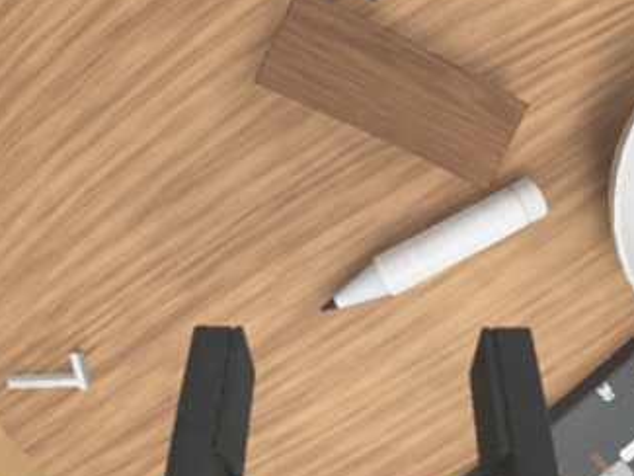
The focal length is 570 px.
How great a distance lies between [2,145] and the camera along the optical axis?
0.235 m

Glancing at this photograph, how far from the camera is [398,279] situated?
0.237 metres

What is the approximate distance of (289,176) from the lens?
0.243 m

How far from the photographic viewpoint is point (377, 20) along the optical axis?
22.5 cm

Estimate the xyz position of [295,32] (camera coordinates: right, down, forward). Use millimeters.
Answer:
(-9, -77, 205)

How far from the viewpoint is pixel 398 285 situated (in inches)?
9.37

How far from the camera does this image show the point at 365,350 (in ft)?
0.873

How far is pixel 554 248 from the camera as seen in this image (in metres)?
0.254

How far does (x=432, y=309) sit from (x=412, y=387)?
0.043 metres

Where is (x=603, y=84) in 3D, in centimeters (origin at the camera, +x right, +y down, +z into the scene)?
(12.8, -7.2, 23.2)

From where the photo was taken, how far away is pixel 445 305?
26.1 cm
